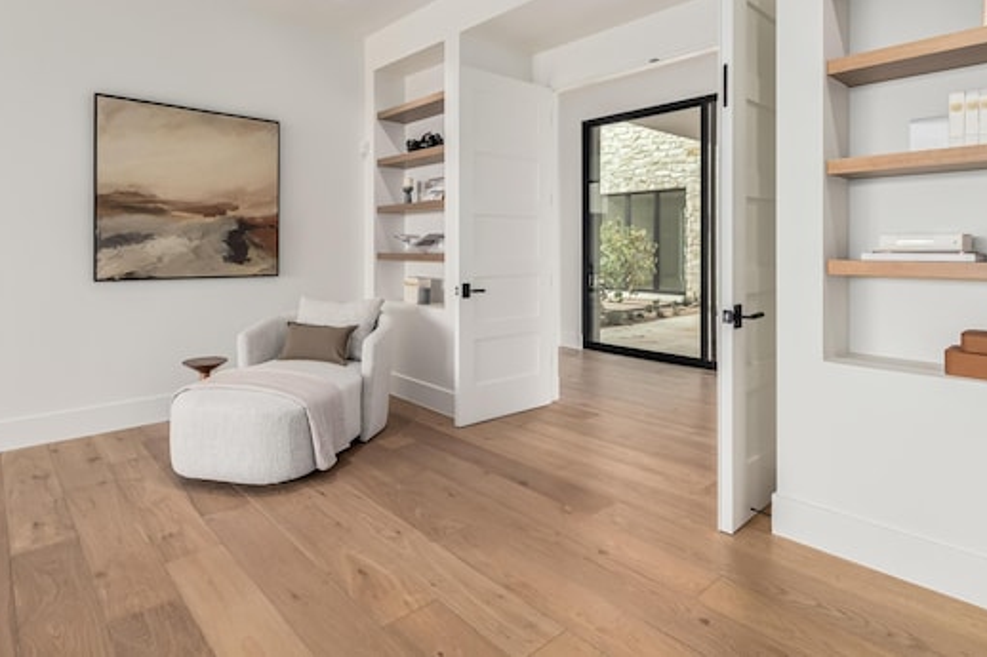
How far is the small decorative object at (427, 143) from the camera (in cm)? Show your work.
Edge pixels: (405, 144), (443, 137)
Physical size ≈ 30.4 cm
Apparent size = √((443 − 405)² + (144 − 137)²) = 39 px
Focal length ≈ 580 px
Depth = focal length × physical size ÷ apparent size = 580 × 30.4 ÷ 39 = 452.1 cm
